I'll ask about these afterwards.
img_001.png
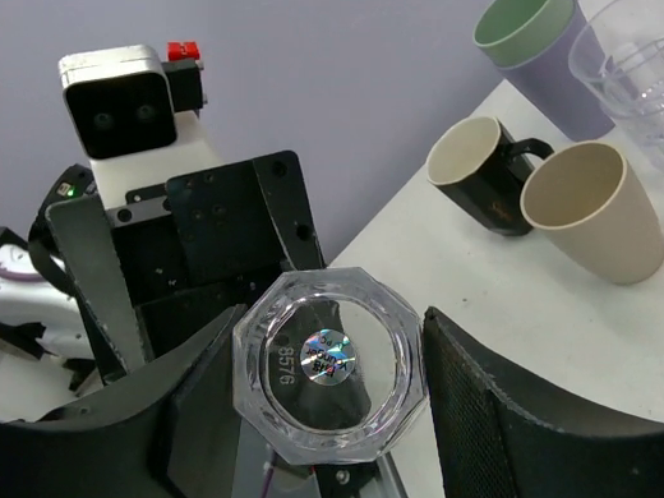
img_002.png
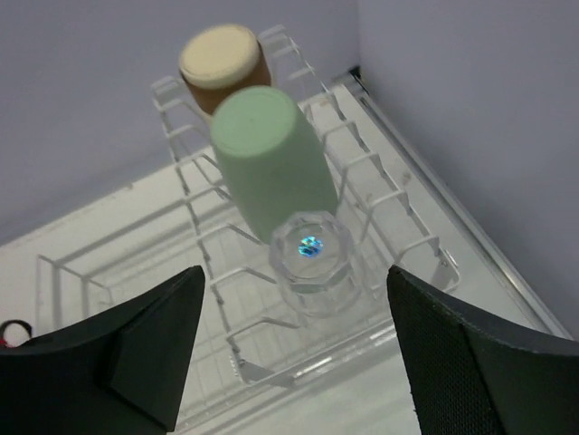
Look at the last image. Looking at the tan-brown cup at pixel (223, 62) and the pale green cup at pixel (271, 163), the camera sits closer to the pale green cup.
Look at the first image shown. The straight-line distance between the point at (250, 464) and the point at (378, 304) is 57.2 cm.
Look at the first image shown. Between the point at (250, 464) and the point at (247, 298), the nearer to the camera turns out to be the point at (247, 298).
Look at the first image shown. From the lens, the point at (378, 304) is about 13.1 cm away.
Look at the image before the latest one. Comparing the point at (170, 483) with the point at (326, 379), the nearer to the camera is the point at (170, 483).
